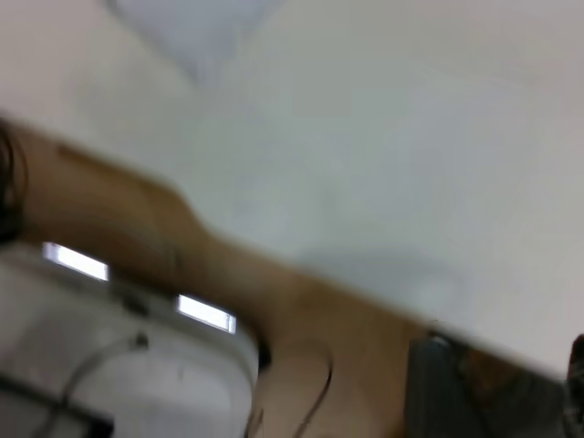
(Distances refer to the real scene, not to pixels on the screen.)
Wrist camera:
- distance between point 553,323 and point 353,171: 21.6 cm
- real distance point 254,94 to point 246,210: 10.1 cm
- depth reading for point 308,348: 126.2 cm
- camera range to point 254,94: 48.3 cm
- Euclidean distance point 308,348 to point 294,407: 14.0 cm
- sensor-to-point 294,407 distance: 127.1 cm
